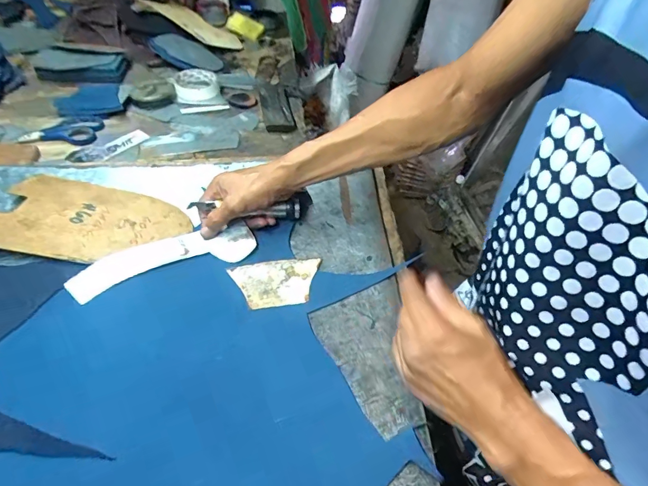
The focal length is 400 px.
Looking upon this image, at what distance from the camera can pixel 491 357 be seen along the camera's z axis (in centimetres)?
29.0

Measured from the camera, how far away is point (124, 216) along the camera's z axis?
55.4 cm

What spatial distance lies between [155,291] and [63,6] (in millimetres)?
898

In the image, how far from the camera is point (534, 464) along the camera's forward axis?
255 millimetres

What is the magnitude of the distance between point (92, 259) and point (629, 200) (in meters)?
0.533

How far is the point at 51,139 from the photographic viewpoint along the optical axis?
0.703 m

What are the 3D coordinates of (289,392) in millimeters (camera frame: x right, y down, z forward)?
(-34, 154, 416)

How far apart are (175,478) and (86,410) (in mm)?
109

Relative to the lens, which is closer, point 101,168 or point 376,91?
point 101,168

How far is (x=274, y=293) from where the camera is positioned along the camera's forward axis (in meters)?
0.487

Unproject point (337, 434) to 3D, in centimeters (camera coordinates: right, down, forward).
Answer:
(1.4, 18.6, 39.1)

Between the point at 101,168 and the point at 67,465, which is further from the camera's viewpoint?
the point at 101,168

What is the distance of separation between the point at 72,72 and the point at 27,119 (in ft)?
0.533

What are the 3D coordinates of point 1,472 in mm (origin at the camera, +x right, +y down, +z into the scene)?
(-272, 195, 361)

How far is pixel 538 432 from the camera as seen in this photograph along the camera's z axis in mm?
263

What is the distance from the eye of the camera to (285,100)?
81.4 cm

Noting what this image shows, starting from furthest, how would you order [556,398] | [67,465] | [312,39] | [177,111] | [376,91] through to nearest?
[376,91] > [312,39] > [177,111] > [67,465] > [556,398]

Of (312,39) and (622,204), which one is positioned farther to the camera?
(312,39)

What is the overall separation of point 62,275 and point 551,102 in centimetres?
52.7

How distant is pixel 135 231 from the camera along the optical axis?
53.8 centimetres

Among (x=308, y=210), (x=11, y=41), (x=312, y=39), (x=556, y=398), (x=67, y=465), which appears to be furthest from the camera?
(x=312, y=39)

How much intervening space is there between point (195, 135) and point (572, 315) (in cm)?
65.0

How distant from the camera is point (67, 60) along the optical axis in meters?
0.851
